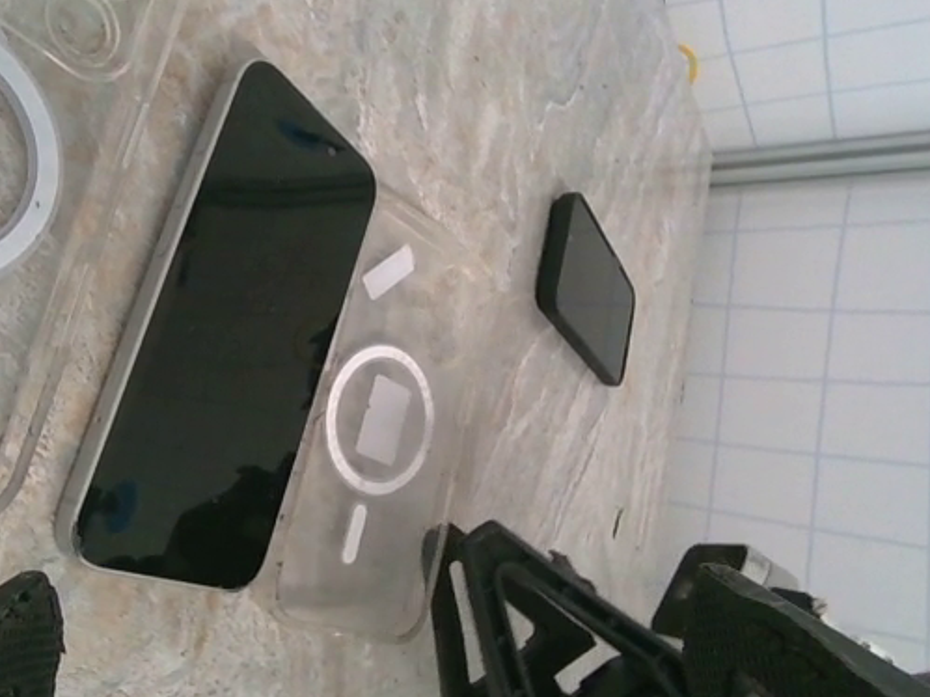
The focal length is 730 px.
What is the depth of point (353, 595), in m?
0.275
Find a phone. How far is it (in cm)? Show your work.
Position in the image: (176, 485)
Edge pixels: (148, 574), (306, 98)
Span in the image = sqrt((306 - 148)**2 + (574 - 98)**2) = 502 px
Physical span ~ 14.5 cm
Depth = focal length * physical span / span in the image = 730 * 14.5 / 502 = 21.1 cm
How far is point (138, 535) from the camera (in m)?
0.185
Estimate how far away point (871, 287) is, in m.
0.695
